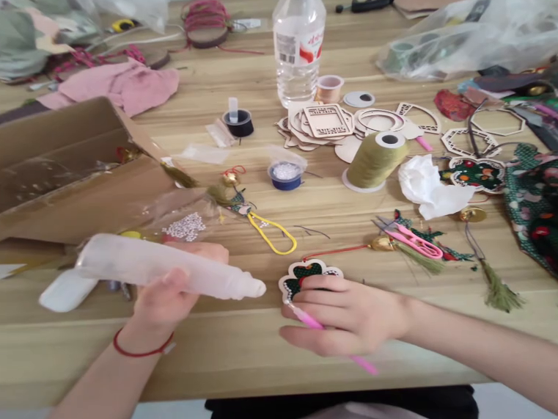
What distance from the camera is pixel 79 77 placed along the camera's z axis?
0.405 meters

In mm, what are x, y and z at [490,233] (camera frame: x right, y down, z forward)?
(273, 39, 296)

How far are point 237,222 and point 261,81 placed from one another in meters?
0.397

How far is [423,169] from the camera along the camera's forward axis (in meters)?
0.295

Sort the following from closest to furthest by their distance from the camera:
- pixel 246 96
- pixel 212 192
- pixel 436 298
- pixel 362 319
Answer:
1. pixel 362 319
2. pixel 436 298
3. pixel 212 192
4. pixel 246 96

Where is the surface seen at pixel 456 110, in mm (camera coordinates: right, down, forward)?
(313, -231, 383)

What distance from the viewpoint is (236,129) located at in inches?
14.95

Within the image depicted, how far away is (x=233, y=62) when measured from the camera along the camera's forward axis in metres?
0.486

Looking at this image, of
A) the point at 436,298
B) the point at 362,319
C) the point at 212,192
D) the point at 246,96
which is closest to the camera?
the point at 362,319

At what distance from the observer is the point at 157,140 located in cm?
40.1

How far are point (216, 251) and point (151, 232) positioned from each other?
19.5 cm

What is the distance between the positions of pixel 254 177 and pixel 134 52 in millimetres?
487

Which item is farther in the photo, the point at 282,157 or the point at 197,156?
the point at 197,156

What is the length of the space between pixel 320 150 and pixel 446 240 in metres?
0.244

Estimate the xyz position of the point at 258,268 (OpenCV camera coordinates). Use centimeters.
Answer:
(-2.7, 9.9, 30.1)

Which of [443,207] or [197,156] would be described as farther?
[197,156]

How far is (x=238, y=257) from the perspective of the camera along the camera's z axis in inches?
12.20

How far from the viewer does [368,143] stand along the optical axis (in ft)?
0.800

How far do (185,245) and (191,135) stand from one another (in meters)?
0.313

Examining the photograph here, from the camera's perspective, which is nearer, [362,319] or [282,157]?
[362,319]

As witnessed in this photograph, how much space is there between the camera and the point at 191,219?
0.332 m

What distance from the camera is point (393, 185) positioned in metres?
0.334

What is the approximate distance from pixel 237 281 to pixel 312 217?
0.626ft
